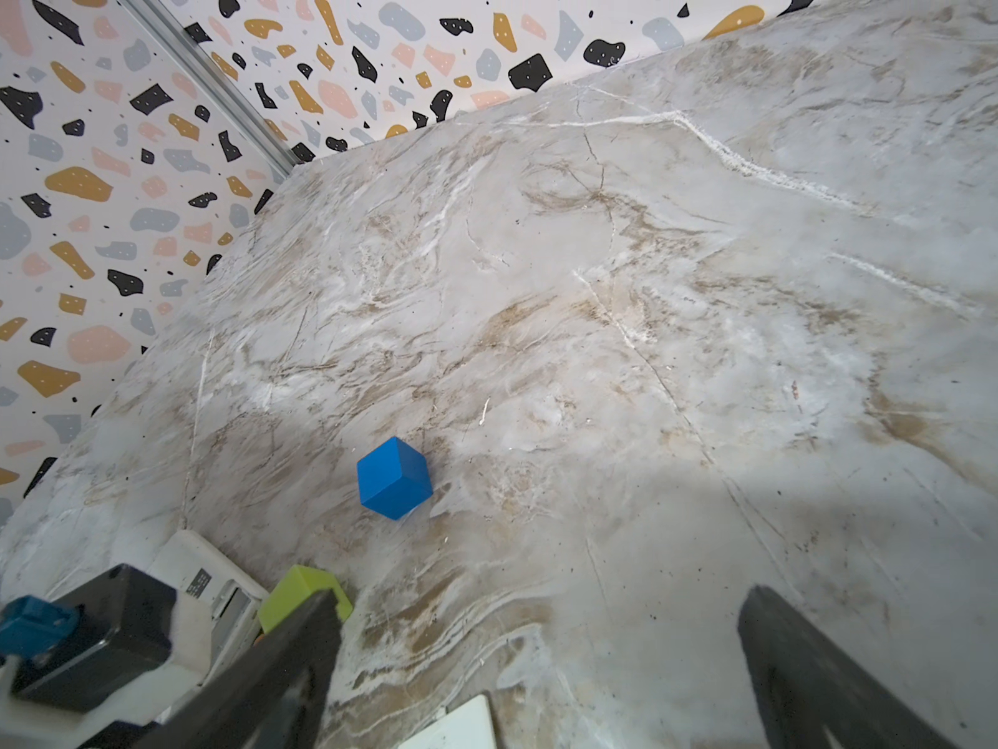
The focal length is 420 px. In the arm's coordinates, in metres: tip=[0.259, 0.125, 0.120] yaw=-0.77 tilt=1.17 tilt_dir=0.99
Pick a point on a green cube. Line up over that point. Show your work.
Green cube: at (303, 575)
Going straight down, the gripper lands at: (642, 661)
Gap right in the picture ≈ -0.176 m
Gap up in the picture ≈ 0.042 m
Picture right, in the arm's axes = (cos(yaw), sin(yaw)) = (cos(-0.77), sin(-0.77)) = (0.718, -0.696)
Picture up, in the arm's axes = (-sin(yaw), cos(yaw)) = (0.696, 0.718)
Move = gap right × picture right + gap up × picture up = -0.176 × (0.718, -0.696) + 0.042 × (0.696, 0.718) = (-0.097, 0.153) m
Target = tip + move = (0.259, 0.125) + (-0.097, 0.153) = (0.162, 0.278) m
Distance to move = √((-0.097)² + 0.153²) = 0.181 m
Lined up to begin with (within 0.02 m)? 0.181 ≥ 0.02, so no
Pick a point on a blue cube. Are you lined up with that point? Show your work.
Blue cube: at (395, 477)
Going straight down, the gripper lands at: (642, 661)
Gap right in the picture ≈ -0.121 m
Gap up in the picture ≈ 0.085 m
Picture right, in the arm's axes = (cos(yaw), sin(yaw)) = (cos(-0.77), sin(-0.77)) = (0.718, -0.696)
Picture up, in the arm's axes = (-sin(yaw), cos(yaw)) = (0.696, 0.718)
Move = gap right × picture right + gap up × picture up = -0.121 × (0.718, -0.696) + 0.085 × (0.696, 0.718) = (-0.028, 0.145) m
Target = tip + move = (0.259, 0.125) + (-0.028, 0.145) = (0.231, 0.270) m
Distance to move = √((-0.028)² + 0.145²) = 0.148 m
Lined up (within 0.02 m)? 0.148 ≥ 0.02, so no
